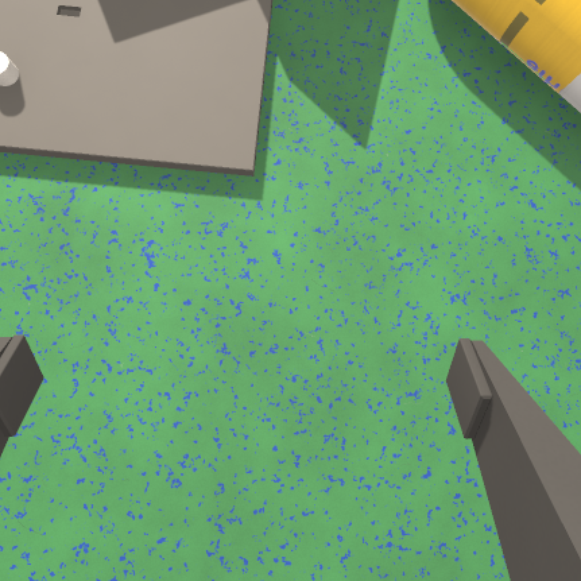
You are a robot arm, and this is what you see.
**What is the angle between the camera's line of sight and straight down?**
8 degrees

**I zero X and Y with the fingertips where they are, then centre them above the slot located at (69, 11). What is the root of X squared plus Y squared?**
0.23m

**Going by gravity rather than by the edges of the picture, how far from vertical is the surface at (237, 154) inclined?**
90 degrees

